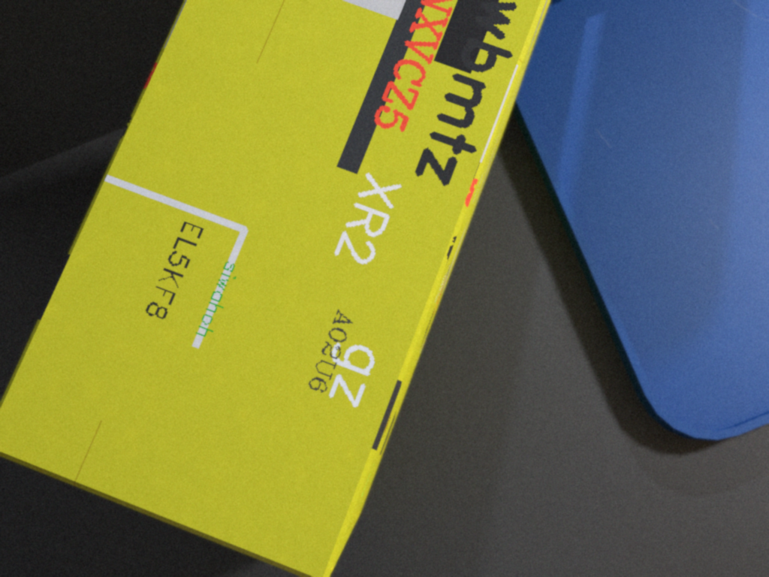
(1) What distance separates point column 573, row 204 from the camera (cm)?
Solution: I'd estimate 37.3 cm.
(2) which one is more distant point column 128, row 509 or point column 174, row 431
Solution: The farther one is point column 128, row 509.
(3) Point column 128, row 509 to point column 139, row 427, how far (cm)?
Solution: About 22.3 cm apart.
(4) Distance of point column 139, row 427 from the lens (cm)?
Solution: Roughly 14.8 cm.
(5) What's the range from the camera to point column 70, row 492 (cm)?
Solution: 35.4 cm, roughly.
